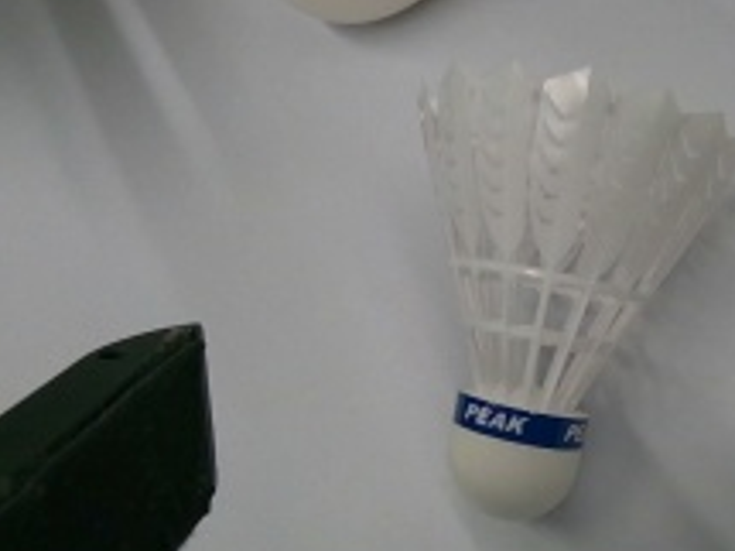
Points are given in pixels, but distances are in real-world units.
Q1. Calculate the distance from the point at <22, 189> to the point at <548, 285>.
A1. 200 millimeters

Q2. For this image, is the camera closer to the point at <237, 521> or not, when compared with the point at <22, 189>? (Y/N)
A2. Y

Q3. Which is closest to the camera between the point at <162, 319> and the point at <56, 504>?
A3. The point at <56, 504>

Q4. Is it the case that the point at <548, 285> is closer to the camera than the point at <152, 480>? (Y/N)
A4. N

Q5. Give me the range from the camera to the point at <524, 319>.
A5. 133 millimeters

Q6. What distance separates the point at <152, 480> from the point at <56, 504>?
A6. 15 millimeters

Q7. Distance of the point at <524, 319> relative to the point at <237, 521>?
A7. 90 millimeters

